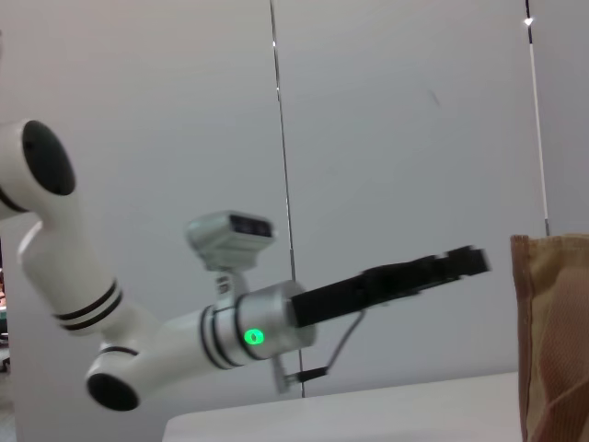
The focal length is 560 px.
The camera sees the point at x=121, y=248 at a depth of 31.7 inches.
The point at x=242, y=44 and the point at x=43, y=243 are 19.4 inches apart.
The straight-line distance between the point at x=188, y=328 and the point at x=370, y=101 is 19.4 inches.
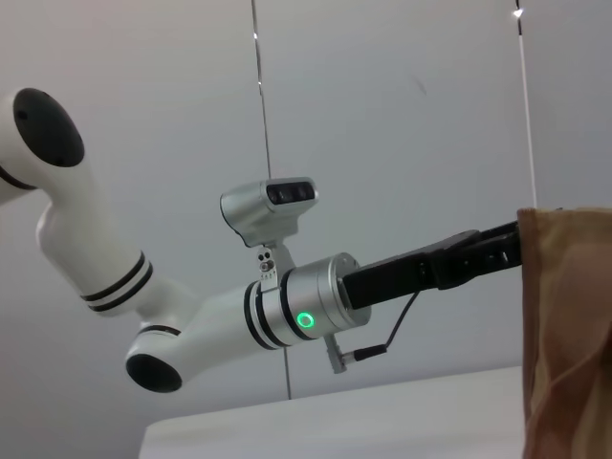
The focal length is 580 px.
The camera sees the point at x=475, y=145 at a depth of 33.8 inches.
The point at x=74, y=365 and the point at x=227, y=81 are 17.6 inches apart.
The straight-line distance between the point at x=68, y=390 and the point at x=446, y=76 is 27.4 inches.
